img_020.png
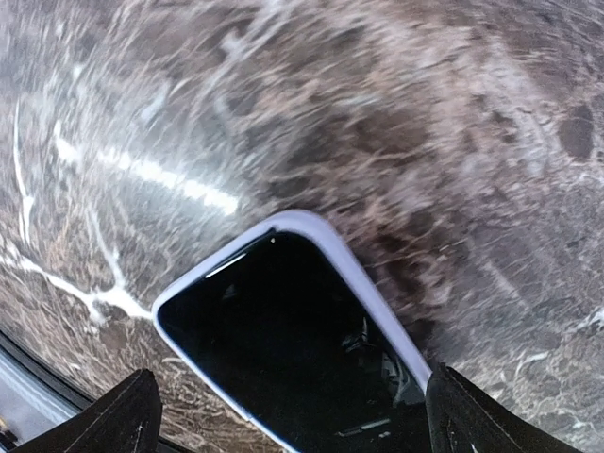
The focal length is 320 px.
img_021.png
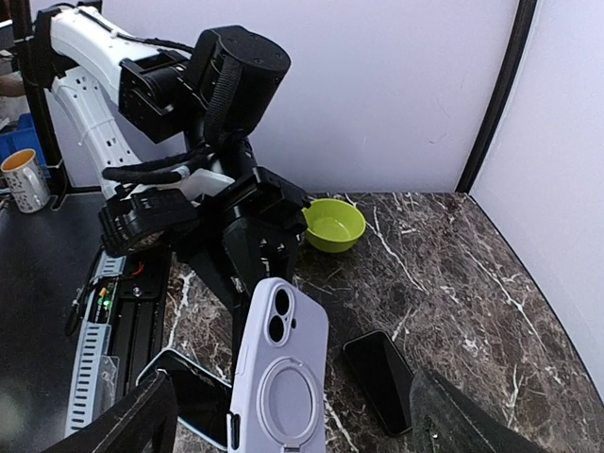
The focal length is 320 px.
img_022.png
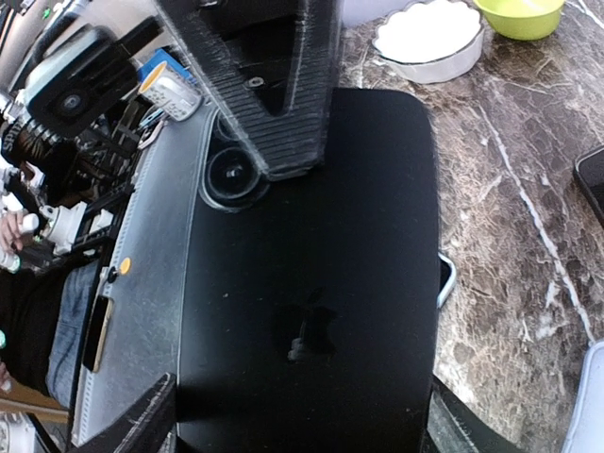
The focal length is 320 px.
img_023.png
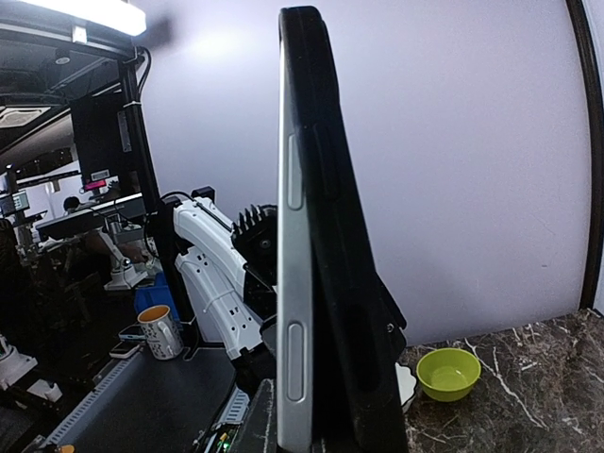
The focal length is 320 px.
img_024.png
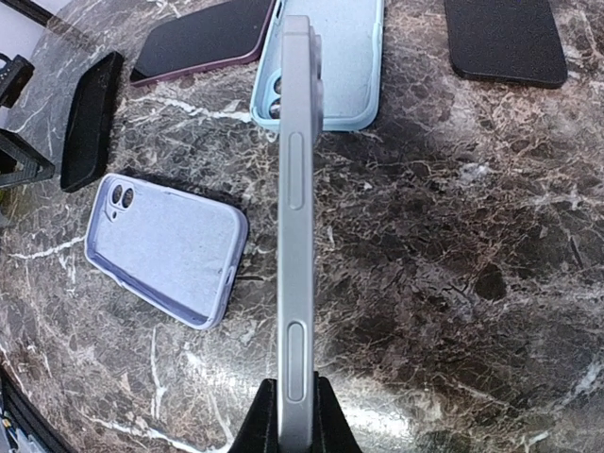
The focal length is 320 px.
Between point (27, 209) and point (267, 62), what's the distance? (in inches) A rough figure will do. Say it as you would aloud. fifteen inches
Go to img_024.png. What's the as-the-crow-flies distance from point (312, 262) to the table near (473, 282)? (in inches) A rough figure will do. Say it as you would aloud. four inches
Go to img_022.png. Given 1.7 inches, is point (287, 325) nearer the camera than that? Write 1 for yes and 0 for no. 0
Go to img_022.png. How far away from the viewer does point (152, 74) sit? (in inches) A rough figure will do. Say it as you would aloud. twenty-four inches
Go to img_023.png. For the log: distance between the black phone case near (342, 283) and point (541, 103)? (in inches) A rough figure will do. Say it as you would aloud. twenty-eight inches
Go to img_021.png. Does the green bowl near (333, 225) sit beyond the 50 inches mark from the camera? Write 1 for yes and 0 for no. 0
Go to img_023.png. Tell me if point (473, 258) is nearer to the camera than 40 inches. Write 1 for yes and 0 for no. 1
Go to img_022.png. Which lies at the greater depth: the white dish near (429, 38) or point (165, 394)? the white dish near (429, 38)
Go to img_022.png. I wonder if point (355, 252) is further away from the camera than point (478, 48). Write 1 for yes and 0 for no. 0
